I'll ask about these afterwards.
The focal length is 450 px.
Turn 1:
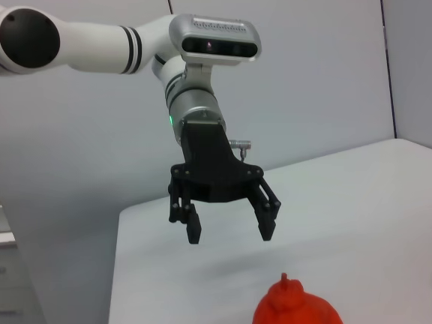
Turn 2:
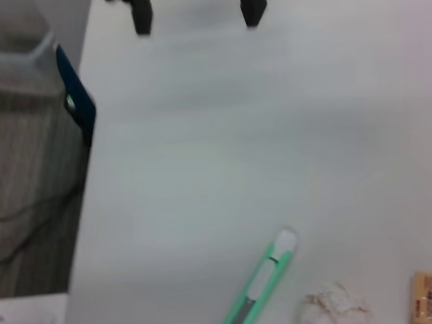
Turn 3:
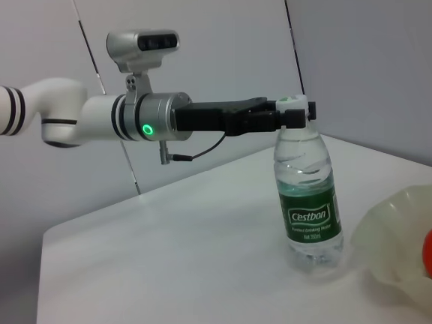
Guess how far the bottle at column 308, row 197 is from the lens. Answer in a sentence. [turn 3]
The bottle at column 308, row 197 is at a depth of 45.1 cm.
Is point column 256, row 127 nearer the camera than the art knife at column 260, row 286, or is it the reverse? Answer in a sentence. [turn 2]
Of point column 256, row 127 and the art knife at column 260, row 286, the lower depth value goes to the art knife at column 260, row 286.
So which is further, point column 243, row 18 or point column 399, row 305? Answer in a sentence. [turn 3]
For point column 243, row 18 versus point column 399, row 305, the deeper object is point column 243, row 18.
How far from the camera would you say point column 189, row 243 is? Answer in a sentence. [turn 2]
The distance from the camera to point column 189, row 243 is 33.0 cm.
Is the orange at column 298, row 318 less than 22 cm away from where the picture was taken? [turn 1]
no
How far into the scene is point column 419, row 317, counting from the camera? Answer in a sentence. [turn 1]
Seen from the camera, point column 419, row 317 lies at a depth of 43.9 cm.
